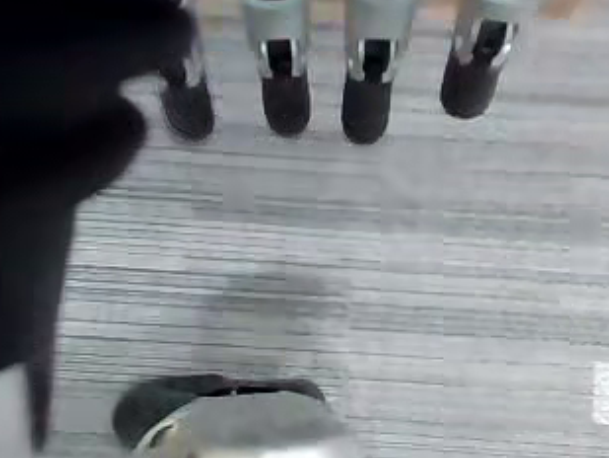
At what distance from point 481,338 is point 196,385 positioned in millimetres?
269

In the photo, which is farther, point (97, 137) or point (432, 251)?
point (432, 251)

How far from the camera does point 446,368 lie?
1.892 feet

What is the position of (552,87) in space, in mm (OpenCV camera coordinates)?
(259, -148, 655)

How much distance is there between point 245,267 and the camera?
593mm

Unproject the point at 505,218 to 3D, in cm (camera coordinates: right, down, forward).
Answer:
(19.8, -1.1, 62.2)

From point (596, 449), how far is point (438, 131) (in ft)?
1.058

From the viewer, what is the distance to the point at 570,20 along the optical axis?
0.675m

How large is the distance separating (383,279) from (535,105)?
0.813 ft

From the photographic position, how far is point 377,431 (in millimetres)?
555

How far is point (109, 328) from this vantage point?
584 millimetres

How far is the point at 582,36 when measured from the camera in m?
0.670

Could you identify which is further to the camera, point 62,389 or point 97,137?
point 62,389

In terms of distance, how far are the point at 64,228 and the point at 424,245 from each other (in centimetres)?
55.7

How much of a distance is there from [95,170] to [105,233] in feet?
1.846

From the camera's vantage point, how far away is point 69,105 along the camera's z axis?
0.064 meters

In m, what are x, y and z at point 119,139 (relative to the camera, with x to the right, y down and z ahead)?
(-0.021, -0.010, 0.070)

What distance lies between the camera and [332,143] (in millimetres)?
627

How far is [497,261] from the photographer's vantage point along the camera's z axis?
2.007 feet

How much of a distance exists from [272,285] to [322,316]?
2.16 inches
